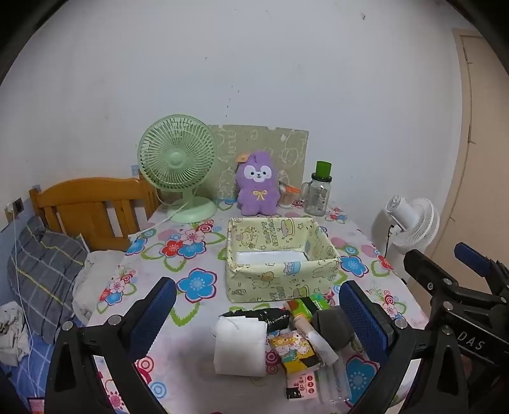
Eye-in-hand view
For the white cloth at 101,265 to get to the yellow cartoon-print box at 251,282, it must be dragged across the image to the right.
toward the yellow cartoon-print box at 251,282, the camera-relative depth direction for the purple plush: closer
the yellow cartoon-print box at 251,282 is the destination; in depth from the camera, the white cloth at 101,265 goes closer
